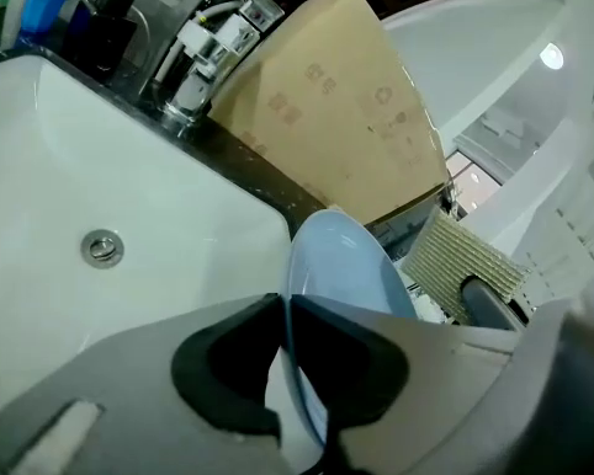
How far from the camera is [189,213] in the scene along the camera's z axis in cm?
24.1

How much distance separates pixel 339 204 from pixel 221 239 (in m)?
0.32

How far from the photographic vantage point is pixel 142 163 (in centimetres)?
18.1

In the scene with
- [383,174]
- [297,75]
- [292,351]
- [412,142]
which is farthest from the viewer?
[383,174]

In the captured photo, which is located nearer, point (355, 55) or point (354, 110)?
point (355, 55)

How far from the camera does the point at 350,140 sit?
0.32m

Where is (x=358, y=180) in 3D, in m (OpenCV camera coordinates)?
(0.143, -0.129, 0.408)

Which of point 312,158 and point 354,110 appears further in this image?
point 312,158

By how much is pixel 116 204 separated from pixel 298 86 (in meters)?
0.33

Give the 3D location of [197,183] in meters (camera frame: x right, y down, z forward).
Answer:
(-0.135, -0.070, 0.224)

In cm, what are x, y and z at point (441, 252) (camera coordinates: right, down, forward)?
(15.5, 2.2, 17.8)

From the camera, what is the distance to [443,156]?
36.4 centimetres

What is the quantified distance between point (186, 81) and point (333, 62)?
212mm

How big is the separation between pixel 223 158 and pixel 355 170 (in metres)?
0.28

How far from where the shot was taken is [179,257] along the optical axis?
0.792ft

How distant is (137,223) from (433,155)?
591mm

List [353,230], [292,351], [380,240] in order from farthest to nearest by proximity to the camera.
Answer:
[380,240], [353,230], [292,351]

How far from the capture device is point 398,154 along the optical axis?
13.80 inches

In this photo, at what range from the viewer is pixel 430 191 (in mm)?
468

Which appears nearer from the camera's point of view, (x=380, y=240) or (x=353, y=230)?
(x=353, y=230)

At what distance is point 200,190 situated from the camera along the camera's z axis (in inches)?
9.03

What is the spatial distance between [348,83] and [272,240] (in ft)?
0.91

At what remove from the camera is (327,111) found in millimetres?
266
